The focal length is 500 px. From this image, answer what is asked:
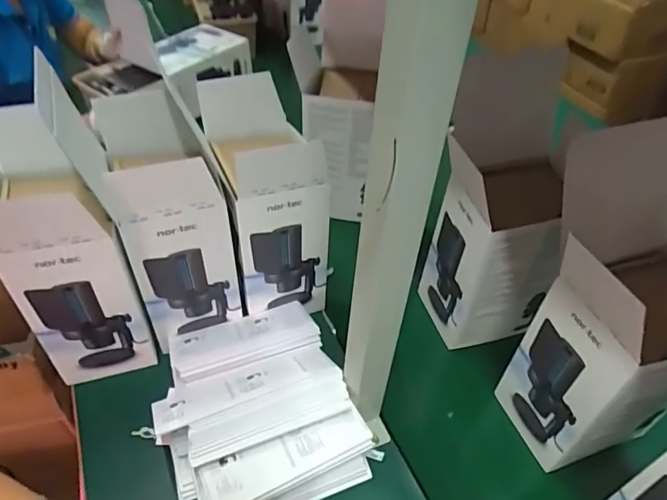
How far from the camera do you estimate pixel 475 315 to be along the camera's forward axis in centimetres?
66.3

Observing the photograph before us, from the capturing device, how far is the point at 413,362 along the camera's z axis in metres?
0.830

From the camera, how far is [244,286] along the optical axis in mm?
644

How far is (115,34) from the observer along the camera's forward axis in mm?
989

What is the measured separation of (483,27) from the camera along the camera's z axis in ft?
6.944

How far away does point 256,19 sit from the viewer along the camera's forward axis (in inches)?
46.48

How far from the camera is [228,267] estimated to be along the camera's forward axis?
603mm

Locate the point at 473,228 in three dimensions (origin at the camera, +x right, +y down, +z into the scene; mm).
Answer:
(163, -24, 579)

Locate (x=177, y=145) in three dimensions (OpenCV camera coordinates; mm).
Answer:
(-202, -134, 645)

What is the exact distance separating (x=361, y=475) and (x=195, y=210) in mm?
350

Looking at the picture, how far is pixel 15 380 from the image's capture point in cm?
86.7

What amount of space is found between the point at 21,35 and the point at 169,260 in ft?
1.987

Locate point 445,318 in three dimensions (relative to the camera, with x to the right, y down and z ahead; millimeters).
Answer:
(158, 98, 702)

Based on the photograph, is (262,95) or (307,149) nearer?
(307,149)

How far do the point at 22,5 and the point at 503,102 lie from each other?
3.944 feet

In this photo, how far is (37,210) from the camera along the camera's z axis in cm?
44.3

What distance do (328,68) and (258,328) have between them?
0.429 meters

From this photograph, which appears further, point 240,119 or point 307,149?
point 240,119

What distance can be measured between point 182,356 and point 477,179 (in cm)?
40.5

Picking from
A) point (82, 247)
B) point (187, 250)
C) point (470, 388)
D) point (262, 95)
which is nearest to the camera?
point (82, 247)

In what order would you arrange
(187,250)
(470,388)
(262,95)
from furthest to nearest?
1. (470,388)
2. (262,95)
3. (187,250)

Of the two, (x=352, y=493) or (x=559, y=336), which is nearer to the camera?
(x=559, y=336)

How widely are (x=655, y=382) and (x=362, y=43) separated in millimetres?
569
